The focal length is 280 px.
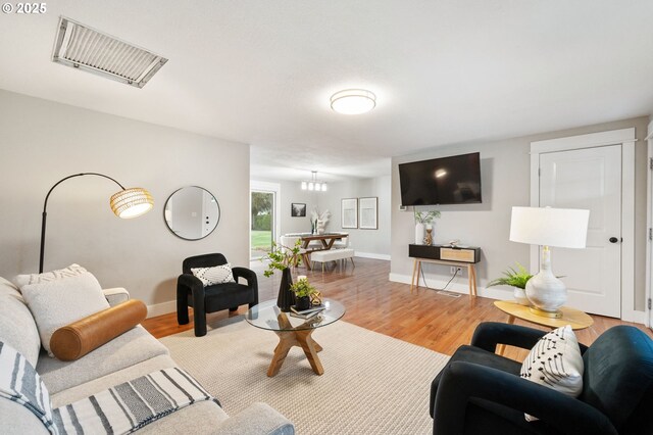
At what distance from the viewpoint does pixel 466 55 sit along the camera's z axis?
2025 millimetres

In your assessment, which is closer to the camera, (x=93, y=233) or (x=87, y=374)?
(x=87, y=374)

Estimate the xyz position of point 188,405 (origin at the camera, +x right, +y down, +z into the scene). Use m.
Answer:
(-0.57, 0.78, 1.17)

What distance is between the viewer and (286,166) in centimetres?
635

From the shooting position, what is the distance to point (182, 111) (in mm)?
3074

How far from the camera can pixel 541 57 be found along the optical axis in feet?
6.74

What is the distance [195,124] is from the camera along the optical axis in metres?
3.48

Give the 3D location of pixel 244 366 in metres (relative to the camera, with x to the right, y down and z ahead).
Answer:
(-0.68, 1.22, 2.31)

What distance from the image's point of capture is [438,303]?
3992 mm

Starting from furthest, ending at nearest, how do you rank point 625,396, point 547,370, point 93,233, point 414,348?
point 93,233, point 414,348, point 547,370, point 625,396

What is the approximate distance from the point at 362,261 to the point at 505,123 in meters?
4.98

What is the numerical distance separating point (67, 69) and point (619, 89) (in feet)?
15.5

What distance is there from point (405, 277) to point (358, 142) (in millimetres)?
2636

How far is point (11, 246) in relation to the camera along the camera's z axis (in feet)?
8.66

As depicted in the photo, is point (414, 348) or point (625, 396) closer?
point (625, 396)

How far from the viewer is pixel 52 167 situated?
9.34 ft

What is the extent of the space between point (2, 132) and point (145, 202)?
1.48 m

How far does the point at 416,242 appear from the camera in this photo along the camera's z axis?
4.92 metres

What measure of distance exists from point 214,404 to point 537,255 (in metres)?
4.28

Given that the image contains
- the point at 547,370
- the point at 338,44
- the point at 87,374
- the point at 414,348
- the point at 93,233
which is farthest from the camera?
the point at 93,233

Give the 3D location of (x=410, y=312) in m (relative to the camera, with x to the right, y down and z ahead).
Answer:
(1.08, 1.23, 3.62)

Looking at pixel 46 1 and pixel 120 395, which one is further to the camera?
pixel 46 1

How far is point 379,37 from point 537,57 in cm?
122
